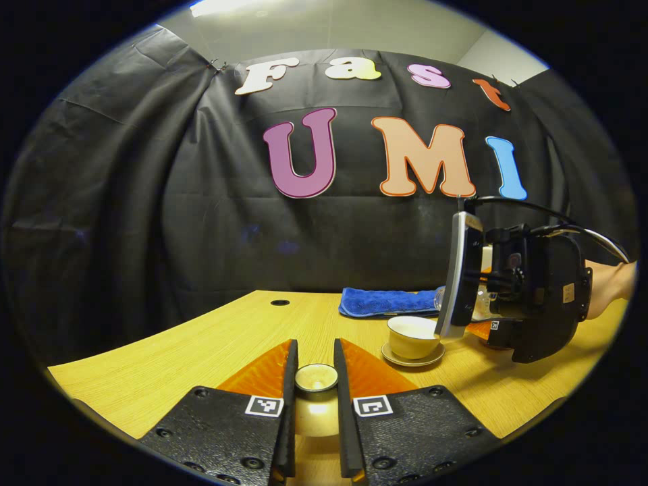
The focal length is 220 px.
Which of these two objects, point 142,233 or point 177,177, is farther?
point 177,177

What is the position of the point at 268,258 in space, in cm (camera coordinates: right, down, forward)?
(-18.1, 5.7, 69.2)

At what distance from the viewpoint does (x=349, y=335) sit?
34.7 centimetres

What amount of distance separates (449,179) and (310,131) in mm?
462

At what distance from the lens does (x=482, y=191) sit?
56.5 centimetres

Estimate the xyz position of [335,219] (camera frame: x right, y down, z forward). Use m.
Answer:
(0.036, -0.083, 0.652)

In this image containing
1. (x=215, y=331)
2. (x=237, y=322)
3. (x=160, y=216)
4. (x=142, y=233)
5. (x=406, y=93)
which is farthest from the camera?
(x=406, y=93)

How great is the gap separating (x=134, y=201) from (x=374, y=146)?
0.765m

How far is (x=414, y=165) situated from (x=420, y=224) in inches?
8.21

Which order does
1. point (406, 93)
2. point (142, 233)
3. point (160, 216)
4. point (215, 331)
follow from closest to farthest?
point (215, 331) → point (142, 233) → point (160, 216) → point (406, 93)

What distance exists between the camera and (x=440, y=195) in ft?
1.937

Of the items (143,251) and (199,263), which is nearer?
(143,251)

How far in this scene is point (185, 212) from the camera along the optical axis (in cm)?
58.0

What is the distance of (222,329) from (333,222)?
457 millimetres

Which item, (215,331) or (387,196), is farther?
(387,196)

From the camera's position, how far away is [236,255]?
685 mm

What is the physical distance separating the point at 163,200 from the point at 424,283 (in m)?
0.883

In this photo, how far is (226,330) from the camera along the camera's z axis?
13.40 inches

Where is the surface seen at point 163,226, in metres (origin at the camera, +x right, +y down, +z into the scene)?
(-0.497, -0.061, 0.532)

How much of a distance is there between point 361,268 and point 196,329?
19.46 inches

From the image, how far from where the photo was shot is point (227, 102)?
26.18 inches

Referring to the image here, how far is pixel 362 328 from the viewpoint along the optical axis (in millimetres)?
378

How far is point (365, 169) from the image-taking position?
621mm
